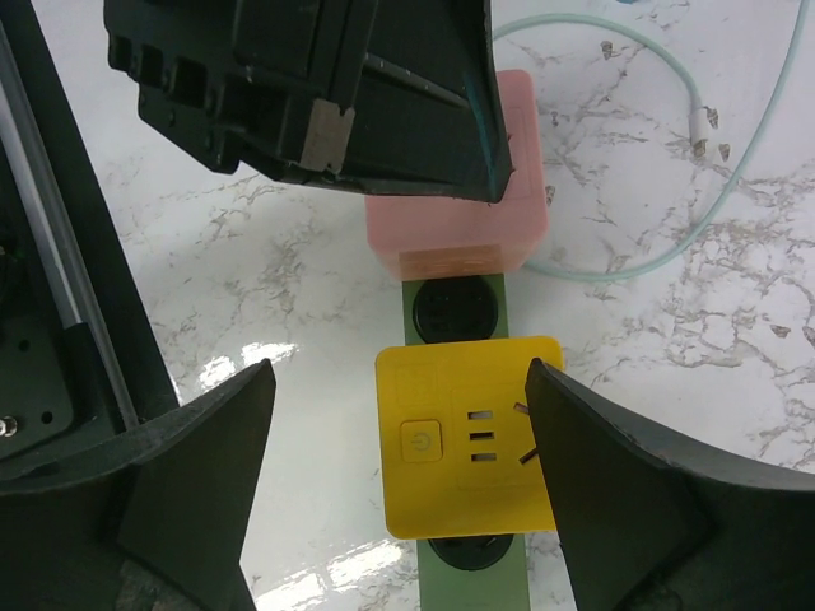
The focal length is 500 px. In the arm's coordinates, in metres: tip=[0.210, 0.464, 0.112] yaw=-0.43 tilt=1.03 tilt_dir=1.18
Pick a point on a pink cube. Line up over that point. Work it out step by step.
Pink cube: pixel (425, 238)
Going straight down, the gripper lands at: (400, 376)
Error right in the picture: about 0.009 m
Error up in the picture: about 0.044 m
Picture right, in the arm's axes = (cos(yaw), sin(yaw)) = (cos(-0.43), sin(-0.43)) = (0.909, -0.417)
Picture up, in the arm's axes = (-sin(yaw), cos(yaw)) = (0.417, 0.909)
Move = error right * picture right + error up * picture up = 0.009 * (0.909, -0.417) + 0.044 * (0.417, 0.909) = (0.027, 0.036) m
New position = tip + move = (0.210, 0.464) + (0.027, 0.036) = (0.237, 0.500) m
Distance to move = sqrt(0.027^2 + 0.036^2) = 0.045 m
Lined up already (within 0.02 m)? 0.045 >= 0.02, so no
